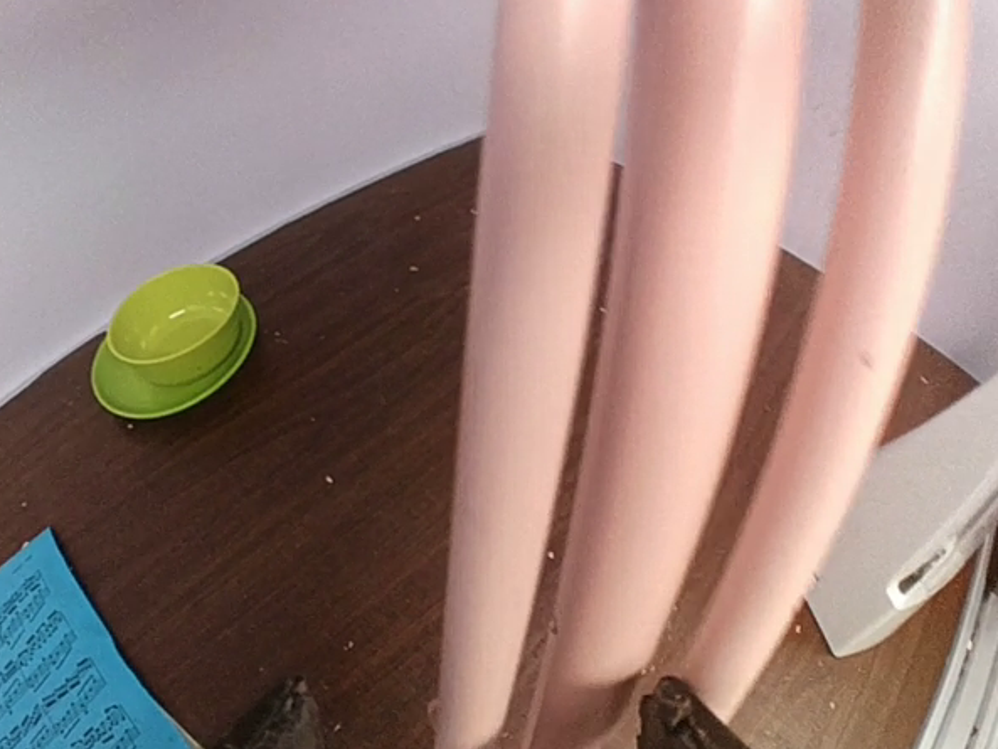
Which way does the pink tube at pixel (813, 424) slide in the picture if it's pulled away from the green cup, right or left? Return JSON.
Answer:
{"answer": "right"}
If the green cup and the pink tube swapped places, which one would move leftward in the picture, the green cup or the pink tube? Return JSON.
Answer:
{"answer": "the pink tube"}
